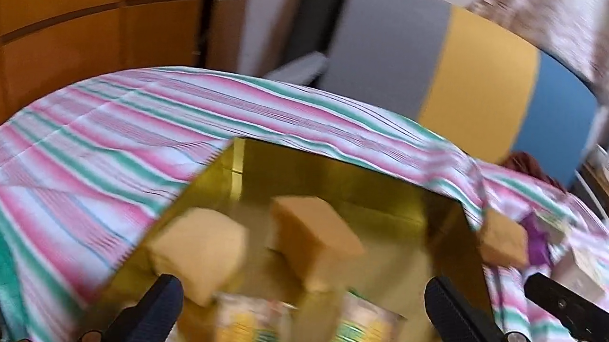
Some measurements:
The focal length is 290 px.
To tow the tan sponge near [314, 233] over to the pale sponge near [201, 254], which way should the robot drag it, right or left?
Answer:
left
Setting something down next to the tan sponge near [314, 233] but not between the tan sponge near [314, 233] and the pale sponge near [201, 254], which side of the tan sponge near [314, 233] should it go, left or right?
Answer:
right
